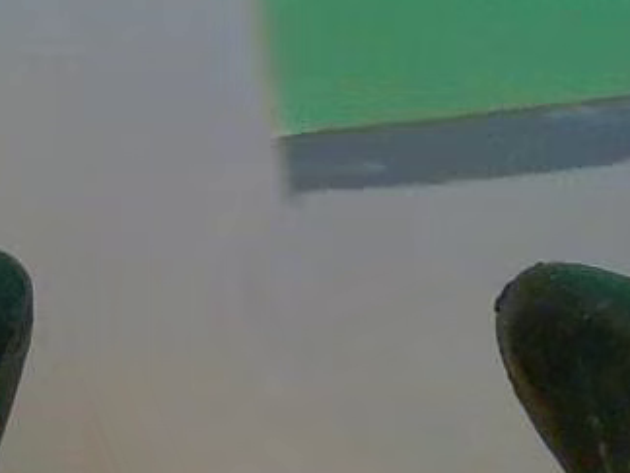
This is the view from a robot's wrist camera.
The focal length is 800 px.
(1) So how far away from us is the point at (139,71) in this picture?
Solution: 14.3 in.
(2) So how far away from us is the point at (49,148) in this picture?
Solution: 15.4 in.
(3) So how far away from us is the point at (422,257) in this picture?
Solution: 18.1 in.
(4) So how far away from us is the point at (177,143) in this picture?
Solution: 15.5 in.
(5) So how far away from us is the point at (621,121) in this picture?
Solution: 16.1 in.
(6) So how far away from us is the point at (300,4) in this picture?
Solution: 13.3 in.
